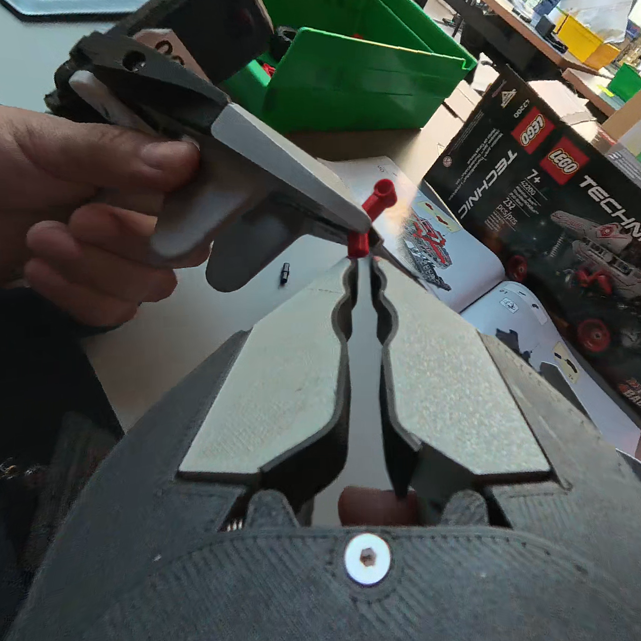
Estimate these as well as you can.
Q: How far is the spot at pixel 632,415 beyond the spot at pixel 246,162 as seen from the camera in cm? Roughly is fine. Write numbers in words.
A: twenty centimetres
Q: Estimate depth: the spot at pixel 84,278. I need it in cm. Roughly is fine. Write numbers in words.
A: seventeen centimetres
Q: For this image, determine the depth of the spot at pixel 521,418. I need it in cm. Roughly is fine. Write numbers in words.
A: seven centimetres
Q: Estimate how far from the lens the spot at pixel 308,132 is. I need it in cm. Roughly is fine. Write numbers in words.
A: thirty-nine centimetres
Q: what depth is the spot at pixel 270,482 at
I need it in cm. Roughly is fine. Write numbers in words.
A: seven centimetres
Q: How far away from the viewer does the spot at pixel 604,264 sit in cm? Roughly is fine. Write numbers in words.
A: thirty-one centimetres
